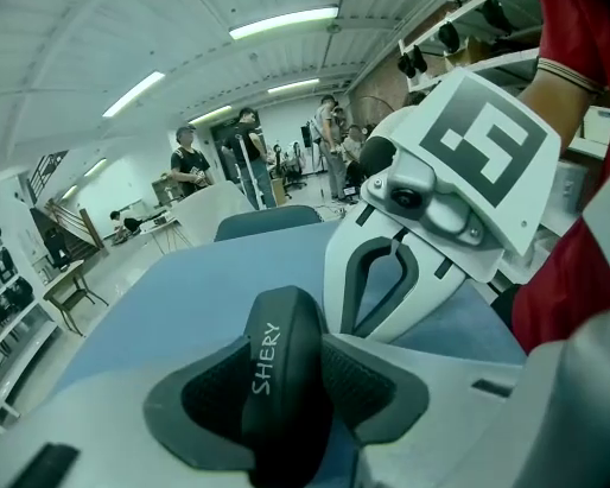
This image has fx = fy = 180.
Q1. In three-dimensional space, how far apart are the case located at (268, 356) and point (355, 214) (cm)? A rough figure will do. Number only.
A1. 11

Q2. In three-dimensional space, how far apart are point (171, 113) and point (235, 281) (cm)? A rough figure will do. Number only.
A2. 534

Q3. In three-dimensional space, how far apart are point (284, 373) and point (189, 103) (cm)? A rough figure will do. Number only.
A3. 530

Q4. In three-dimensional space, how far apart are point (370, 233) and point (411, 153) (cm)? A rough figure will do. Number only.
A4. 5

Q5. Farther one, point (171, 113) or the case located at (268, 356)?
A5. point (171, 113)

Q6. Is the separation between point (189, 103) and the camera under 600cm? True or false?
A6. True

